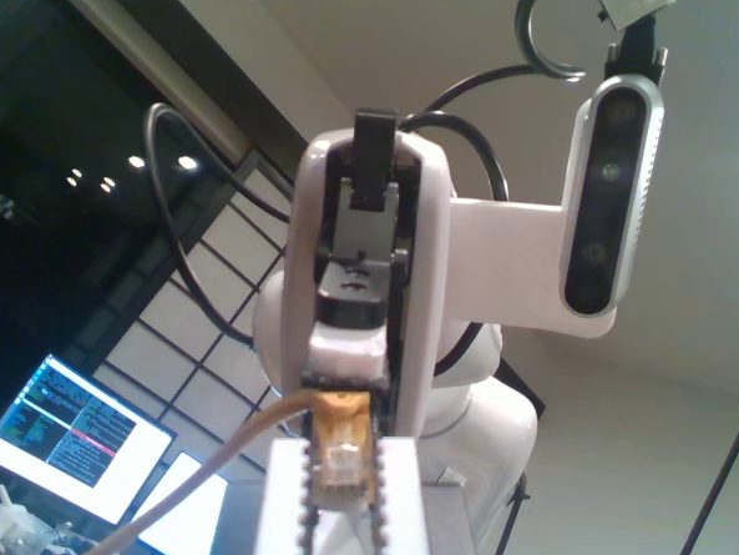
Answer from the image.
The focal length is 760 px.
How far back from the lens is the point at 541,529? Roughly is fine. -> Around 393 centimetres
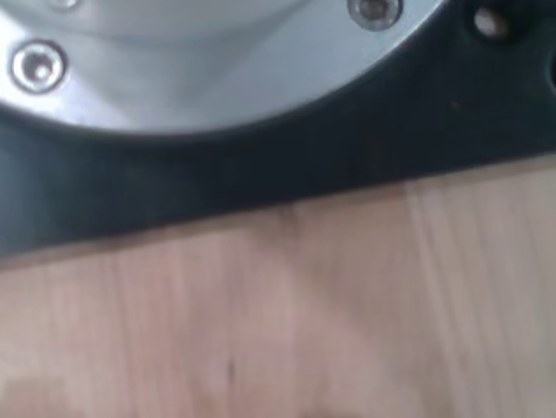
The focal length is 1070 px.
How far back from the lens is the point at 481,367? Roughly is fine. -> Around 18 centimetres
